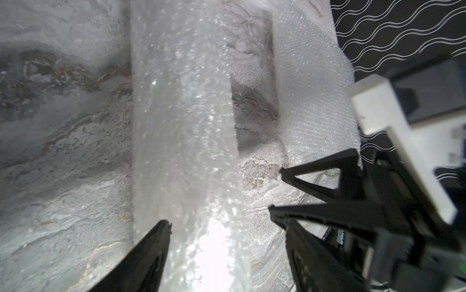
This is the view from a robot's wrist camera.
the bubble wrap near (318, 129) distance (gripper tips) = 35.7 centimeters
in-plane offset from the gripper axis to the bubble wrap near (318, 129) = right: 20.5 centimeters, down: 6.4 centimeters
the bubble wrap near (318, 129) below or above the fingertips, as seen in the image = above
